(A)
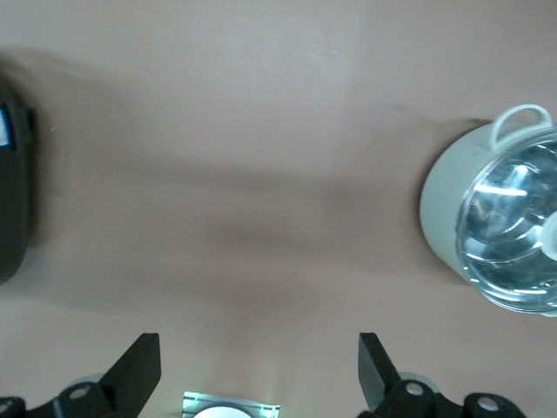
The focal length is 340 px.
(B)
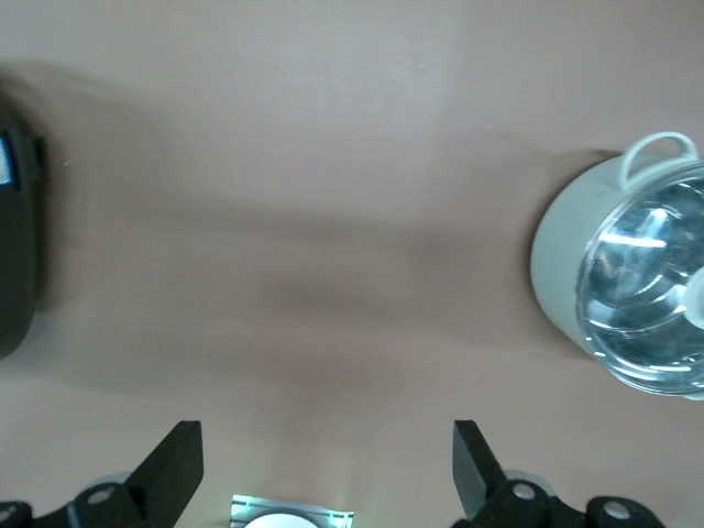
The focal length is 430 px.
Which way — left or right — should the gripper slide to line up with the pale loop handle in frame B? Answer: right
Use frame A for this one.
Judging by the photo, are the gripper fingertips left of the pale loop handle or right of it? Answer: left
